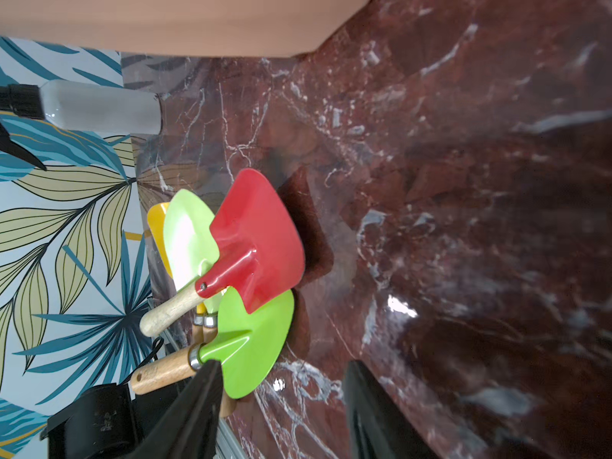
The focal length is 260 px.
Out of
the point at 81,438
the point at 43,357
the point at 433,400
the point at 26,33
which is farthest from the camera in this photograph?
the point at 43,357

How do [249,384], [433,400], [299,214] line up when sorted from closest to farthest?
[433,400] → [299,214] → [249,384]

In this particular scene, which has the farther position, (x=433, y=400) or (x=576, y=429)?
(x=433, y=400)

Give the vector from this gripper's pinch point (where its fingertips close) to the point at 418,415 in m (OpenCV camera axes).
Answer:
(0.051, 0.017, 0.008)

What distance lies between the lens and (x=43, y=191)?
0.459 metres

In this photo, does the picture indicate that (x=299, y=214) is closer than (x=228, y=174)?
Yes

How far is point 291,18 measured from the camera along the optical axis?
0.274 feet

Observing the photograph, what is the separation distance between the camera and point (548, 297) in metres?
0.072

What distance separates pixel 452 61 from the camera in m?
0.079

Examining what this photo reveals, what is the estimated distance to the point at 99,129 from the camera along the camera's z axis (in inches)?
10.98

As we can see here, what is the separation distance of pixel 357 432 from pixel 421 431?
1.23 inches

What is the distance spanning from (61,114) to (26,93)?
31mm

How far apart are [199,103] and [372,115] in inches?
6.94

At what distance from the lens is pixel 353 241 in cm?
11.5

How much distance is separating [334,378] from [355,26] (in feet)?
0.485

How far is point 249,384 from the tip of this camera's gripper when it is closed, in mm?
88

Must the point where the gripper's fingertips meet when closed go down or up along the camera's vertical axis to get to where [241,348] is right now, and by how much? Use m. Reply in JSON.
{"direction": "down", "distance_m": 0.033}

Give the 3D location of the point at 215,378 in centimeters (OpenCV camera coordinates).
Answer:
(-3.2, 4.9, 8.9)

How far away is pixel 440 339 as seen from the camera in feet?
0.307

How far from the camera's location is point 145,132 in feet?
1.024

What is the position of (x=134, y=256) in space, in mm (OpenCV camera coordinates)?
(-414, 59, 579)

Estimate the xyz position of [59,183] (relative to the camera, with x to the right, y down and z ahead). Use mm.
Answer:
(-503, -88, 475)

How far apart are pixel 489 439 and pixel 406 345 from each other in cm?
3.2

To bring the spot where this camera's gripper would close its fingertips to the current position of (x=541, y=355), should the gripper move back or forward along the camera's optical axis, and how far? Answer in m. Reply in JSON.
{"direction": "back", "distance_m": 0.021}

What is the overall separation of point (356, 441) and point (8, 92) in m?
0.387

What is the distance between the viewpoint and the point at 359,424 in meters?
0.089

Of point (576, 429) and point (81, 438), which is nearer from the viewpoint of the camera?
point (576, 429)
